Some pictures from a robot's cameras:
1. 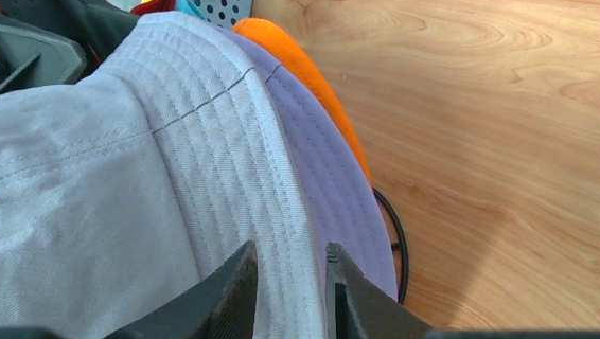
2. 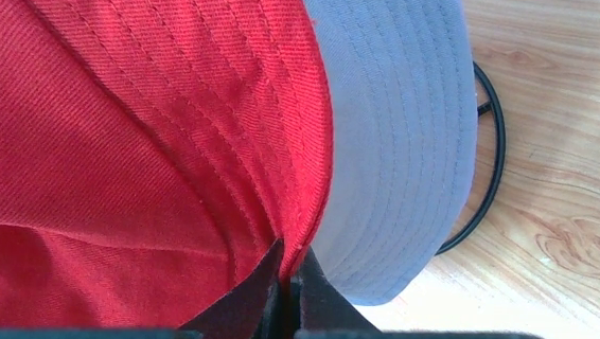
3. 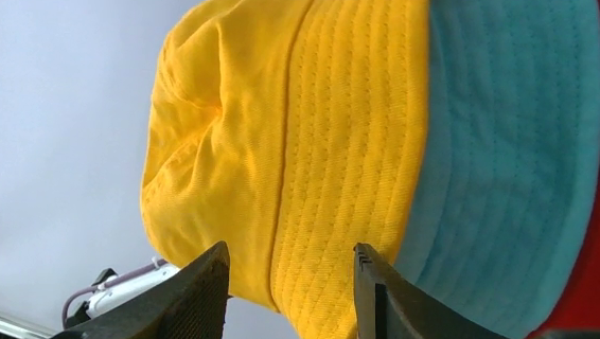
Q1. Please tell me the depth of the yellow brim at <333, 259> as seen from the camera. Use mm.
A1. about 169 mm

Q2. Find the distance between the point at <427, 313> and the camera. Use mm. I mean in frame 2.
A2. about 290 mm

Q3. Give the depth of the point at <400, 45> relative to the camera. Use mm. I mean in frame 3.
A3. about 156 mm

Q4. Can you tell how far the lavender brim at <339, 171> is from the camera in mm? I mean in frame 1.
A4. about 193 mm

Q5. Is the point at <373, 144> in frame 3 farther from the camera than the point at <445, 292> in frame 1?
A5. no

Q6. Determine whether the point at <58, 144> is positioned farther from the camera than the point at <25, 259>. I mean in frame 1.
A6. yes

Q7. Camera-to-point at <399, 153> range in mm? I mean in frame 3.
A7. about 155 mm

